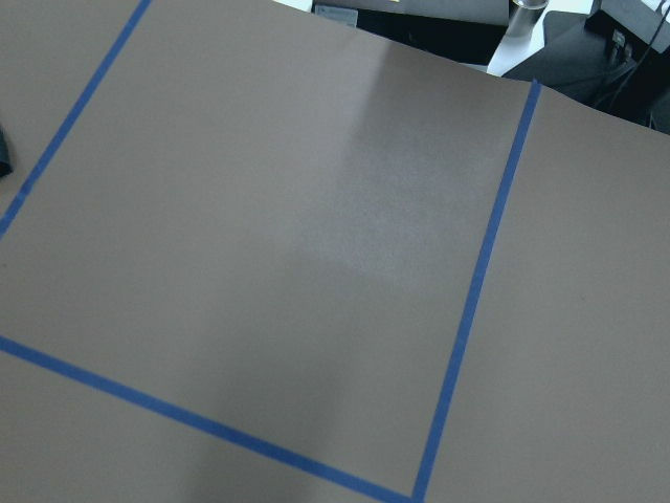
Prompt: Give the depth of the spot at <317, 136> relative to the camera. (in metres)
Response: about 0.457 m

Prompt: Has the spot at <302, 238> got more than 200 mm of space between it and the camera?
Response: yes

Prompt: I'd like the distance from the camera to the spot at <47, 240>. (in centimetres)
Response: about 41.1 cm

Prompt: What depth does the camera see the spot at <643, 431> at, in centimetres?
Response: about 39.1 cm

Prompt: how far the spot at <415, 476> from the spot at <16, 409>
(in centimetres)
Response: about 31.1 cm

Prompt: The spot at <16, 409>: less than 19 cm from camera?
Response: no

